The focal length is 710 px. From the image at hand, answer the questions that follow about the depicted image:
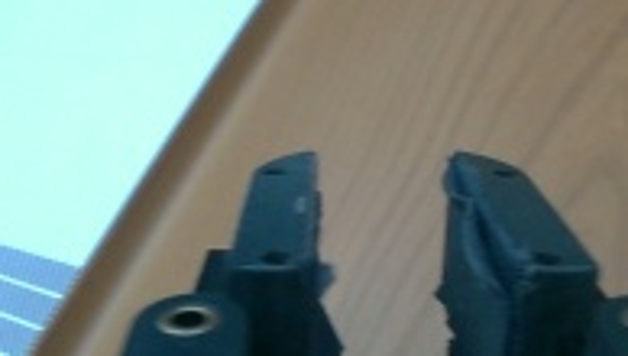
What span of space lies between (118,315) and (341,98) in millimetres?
105

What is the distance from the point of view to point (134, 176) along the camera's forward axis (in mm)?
271

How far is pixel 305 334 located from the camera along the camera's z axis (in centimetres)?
8.3

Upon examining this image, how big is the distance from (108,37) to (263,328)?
287mm

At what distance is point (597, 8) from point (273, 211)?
6.98 inches

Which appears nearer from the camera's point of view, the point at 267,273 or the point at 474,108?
the point at 267,273

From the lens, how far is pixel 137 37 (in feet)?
1.090

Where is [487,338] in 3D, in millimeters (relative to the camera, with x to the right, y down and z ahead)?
(23, 21, 91)

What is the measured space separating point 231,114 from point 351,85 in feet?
0.151

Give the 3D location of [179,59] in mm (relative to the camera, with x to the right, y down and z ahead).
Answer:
(-57, -50, 308)

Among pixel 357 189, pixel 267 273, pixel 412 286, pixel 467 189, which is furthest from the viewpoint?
pixel 357 189

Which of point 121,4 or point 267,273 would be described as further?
point 121,4

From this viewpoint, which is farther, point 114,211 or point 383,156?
point 114,211

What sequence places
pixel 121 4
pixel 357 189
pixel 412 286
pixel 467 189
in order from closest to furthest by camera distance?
pixel 467 189, pixel 412 286, pixel 357 189, pixel 121 4

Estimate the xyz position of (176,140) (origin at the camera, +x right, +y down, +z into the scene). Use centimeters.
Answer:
(-4.8, -1.3, 25.3)

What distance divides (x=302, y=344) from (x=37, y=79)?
0.972 feet

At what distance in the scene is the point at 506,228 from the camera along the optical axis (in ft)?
0.297

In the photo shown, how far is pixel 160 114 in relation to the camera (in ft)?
0.948

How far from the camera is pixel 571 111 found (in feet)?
0.686

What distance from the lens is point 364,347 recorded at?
184mm

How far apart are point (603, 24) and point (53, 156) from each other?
21.7 centimetres

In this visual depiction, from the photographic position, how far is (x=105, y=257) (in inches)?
9.06

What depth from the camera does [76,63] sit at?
1.110ft
